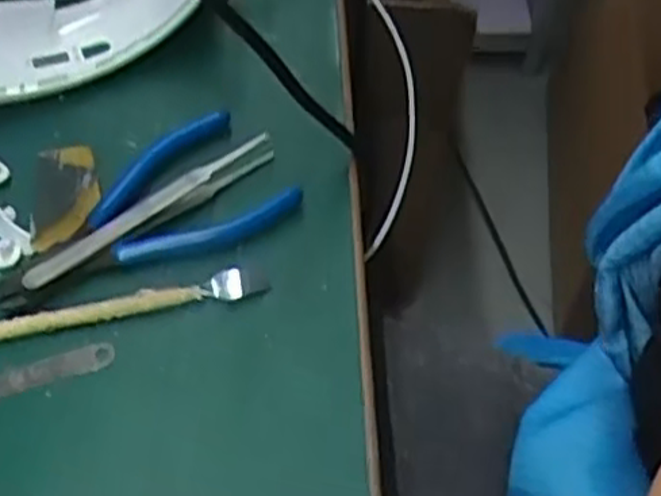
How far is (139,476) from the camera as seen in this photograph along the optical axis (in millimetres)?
303

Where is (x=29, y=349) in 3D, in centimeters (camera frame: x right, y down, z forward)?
(-11.0, 3.7, 32.3)

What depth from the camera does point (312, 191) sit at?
35.9cm

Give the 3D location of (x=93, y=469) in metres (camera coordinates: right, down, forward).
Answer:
(-0.081, 0.076, 0.303)

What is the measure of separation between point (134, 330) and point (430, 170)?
63.0 cm

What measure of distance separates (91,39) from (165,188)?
0.11m

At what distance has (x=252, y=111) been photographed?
14.81 inches

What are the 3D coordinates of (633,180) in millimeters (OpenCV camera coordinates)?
(102, -23, 308)

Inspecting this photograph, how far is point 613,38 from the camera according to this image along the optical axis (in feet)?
2.65

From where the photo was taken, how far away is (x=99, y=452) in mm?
306

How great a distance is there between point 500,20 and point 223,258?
584mm

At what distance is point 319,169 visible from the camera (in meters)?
0.36

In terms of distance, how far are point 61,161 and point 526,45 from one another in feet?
1.92

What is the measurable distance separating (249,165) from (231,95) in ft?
0.11

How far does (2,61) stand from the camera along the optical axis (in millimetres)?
406

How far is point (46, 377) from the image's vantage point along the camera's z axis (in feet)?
1.05

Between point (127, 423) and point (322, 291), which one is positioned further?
point (322, 291)

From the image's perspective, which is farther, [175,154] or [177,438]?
[175,154]

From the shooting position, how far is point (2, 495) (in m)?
0.30

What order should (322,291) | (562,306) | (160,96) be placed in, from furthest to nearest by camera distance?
(562,306) → (160,96) → (322,291)

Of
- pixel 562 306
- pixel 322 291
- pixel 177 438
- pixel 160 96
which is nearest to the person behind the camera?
pixel 177 438

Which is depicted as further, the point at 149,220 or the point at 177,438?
the point at 149,220

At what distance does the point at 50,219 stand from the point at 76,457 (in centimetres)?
9.5
